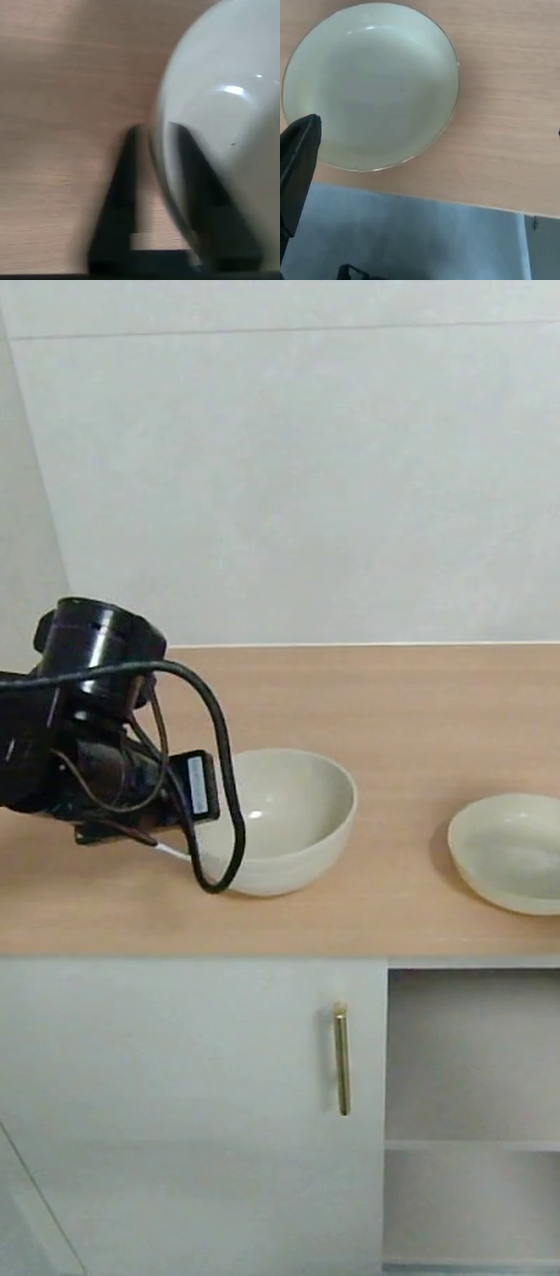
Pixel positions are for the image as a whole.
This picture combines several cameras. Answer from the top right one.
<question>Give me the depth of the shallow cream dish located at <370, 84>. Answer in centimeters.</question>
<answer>It's 28.7cm away.</answer>
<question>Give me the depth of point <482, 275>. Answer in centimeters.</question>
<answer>It's 93.9cm away.</answer>
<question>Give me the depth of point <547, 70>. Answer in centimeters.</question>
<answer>It's 27.0cm away.</answer>
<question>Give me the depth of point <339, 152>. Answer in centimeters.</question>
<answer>It's 25.8cm away.</answer>
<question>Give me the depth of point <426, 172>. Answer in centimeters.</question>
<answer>It's 26.6cm away.</answer>
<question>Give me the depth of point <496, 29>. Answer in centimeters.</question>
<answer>It's 28.4cm away.</answer>
